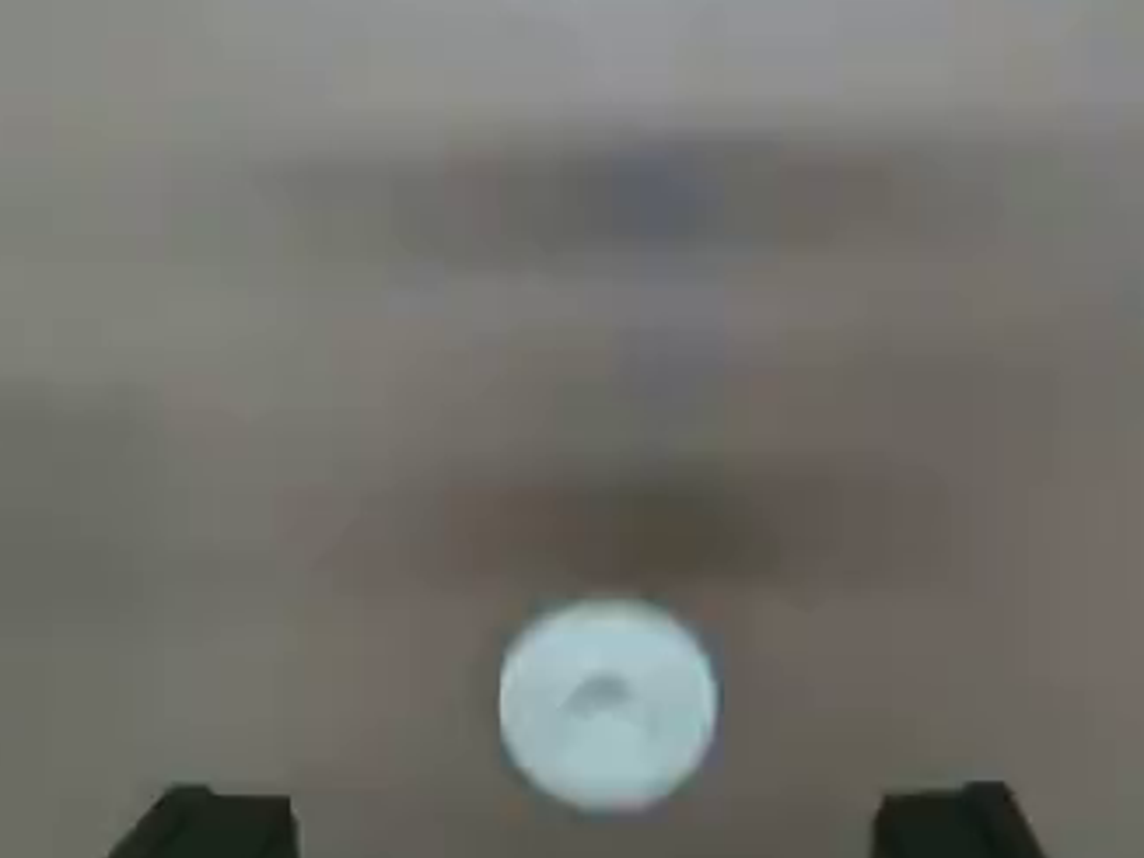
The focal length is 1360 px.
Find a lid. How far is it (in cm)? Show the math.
Location: (603, 698)
Endpoints: (498, 705), (718, 705)
Size in the image = 718 - 498 = 220 px
Actual size ≈ 6.1 cm
Depth = focal length × actual size / size in the image = 1360 × 6.1 / 220 = 37.7 cm
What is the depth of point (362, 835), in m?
0.392
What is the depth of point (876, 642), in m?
0.380
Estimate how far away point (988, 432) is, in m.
0.365
